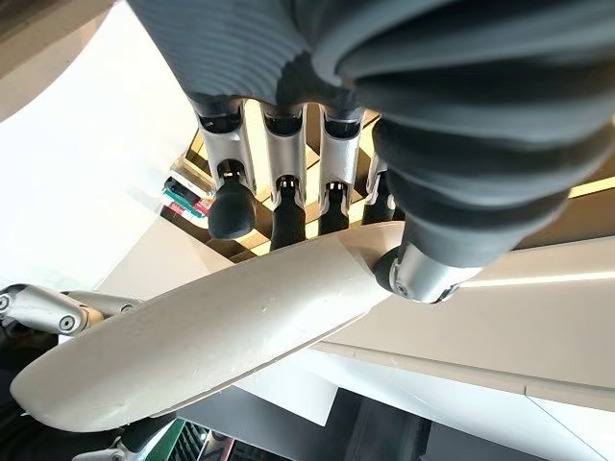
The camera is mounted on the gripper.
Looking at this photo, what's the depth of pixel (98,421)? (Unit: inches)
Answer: Its depth is about 4.1 in.
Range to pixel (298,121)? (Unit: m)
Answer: I'd estimate 0.131 m.
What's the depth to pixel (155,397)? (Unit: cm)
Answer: It's about 10.6 cm away.
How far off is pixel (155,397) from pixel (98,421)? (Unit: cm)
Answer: Best guess: 2.1 cm.
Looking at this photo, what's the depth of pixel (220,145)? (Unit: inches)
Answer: Maybe 4.9 in.
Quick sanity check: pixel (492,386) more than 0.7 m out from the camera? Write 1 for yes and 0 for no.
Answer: 0
